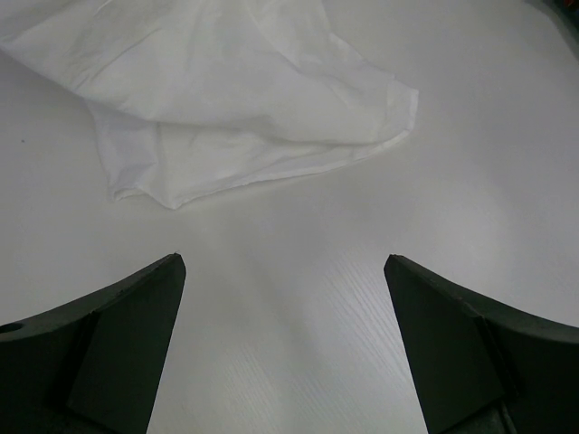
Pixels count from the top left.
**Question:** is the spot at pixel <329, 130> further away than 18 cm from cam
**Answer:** yes

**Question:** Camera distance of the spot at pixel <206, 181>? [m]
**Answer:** 0.388 m

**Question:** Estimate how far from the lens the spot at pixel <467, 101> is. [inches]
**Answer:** 16.0 in

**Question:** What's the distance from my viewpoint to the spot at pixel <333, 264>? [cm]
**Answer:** 36.7 cm

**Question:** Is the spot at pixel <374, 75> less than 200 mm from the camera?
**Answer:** no

